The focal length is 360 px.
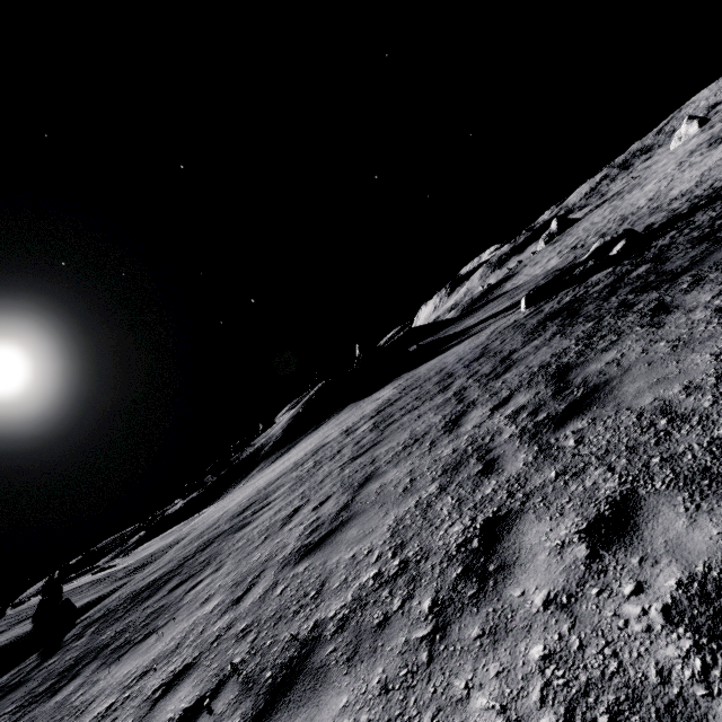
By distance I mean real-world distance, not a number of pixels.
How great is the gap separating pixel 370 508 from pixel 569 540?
3412 millimetres

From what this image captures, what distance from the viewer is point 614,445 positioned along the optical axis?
3514mm

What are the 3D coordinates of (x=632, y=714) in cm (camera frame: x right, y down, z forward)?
(121, 157, 161)

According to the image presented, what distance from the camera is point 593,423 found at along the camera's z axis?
13.5 ft

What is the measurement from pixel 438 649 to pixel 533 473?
2062 mm

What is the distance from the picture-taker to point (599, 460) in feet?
11.2

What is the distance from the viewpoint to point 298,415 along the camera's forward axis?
31484 millimetres

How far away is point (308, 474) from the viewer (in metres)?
11.8

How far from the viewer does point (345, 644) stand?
311 cm

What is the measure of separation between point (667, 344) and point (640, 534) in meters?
3.63

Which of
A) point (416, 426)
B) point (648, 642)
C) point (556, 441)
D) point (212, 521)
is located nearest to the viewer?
point (648, 642)

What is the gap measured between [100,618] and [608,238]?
27337mm

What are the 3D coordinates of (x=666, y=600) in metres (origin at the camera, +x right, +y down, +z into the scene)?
(1.65, 1.30, 1.96)

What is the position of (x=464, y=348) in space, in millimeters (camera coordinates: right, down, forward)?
(5183, -651, 18125)

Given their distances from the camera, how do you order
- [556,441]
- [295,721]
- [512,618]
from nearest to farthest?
[512,618], [295,721], [556,441]

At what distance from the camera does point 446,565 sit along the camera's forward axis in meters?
3.31

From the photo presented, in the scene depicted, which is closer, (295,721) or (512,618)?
(512,618)

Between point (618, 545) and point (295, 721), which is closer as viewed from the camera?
point (618, 545)

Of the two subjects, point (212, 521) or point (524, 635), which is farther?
point (212, 521)

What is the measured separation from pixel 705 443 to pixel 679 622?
1.63 m

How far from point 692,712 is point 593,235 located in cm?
6141

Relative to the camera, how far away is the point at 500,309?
1141 inches

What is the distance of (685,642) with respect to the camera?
174 centimetres
